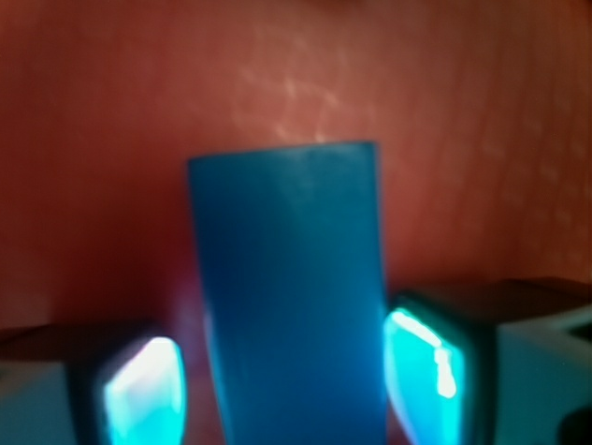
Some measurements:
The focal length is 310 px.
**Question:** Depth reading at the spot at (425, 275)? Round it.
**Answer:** 3 inches.

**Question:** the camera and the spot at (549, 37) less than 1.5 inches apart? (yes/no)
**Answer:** No.

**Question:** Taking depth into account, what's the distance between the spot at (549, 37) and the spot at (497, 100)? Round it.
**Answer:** 1 inch.

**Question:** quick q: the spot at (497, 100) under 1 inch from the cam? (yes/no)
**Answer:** No.

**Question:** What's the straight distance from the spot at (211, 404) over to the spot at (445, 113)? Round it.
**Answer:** 3 inches.

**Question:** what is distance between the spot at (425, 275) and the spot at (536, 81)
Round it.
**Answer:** 2 inches.

